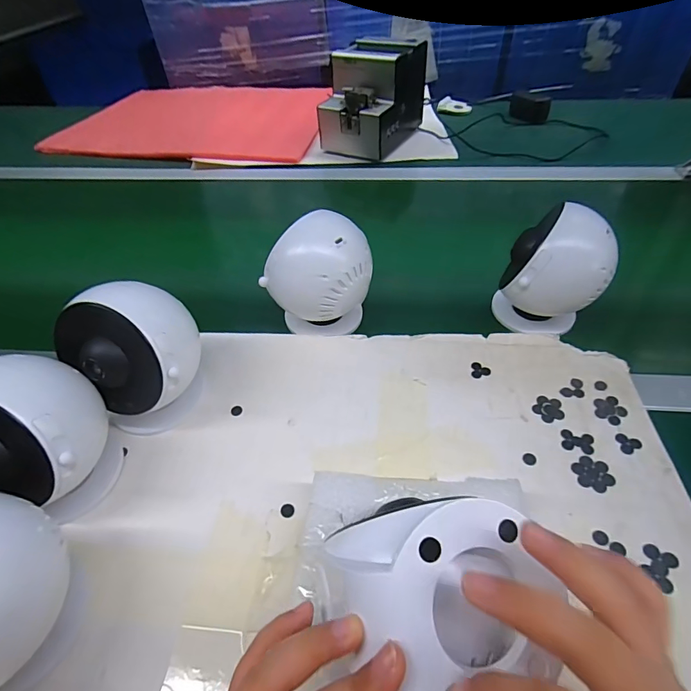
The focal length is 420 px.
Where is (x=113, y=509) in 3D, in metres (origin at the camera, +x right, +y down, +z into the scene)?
(-0.181, 0.128, 0.325)

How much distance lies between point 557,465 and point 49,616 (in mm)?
362

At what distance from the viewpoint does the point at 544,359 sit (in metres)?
0.411

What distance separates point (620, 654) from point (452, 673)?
2.42 inches

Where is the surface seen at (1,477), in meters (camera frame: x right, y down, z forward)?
(-0.223, 0.086, 0.271)

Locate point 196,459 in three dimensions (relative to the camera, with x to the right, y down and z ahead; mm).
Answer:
(-127, 97, 355)

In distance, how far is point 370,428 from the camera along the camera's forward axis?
0.367 metres

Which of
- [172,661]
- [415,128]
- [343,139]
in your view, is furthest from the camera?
[415,128]

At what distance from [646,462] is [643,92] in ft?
3.589

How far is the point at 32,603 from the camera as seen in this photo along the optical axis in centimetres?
22.9

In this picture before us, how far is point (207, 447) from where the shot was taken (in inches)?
14.24

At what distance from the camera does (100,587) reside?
0.948 feet

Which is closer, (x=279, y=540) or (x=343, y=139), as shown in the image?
(x=279, y=540)

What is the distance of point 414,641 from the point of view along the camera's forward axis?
0.542 ft

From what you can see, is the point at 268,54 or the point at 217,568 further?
the point at 268,54

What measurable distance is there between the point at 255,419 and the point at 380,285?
950mm

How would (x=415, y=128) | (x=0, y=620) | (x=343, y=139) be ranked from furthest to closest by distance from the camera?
(x=415, y=128), (x=343, y=139), (x=0, y=620)

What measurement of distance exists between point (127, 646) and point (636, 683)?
0.279m

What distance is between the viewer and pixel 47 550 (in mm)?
240

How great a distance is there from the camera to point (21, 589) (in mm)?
225

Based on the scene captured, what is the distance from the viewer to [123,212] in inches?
57.26

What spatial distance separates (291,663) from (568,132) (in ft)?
2.994

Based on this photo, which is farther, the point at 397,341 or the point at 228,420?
the point at 397,341
